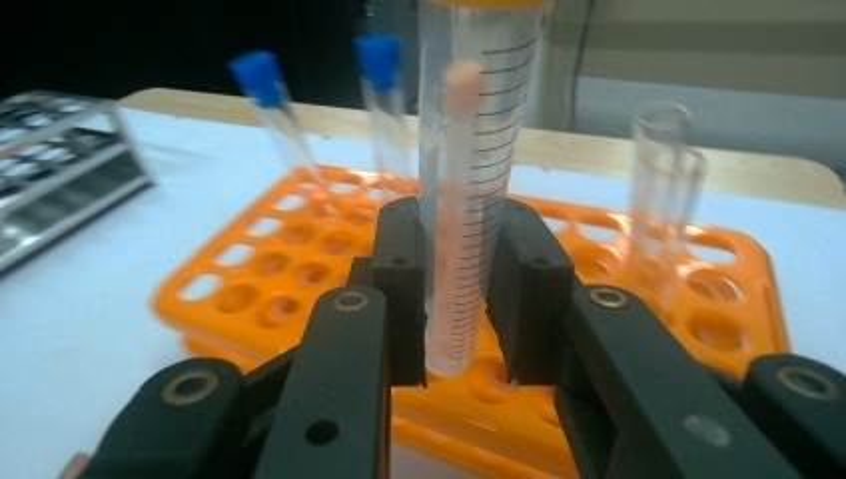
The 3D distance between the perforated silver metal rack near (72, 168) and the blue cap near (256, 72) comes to 9 inches.
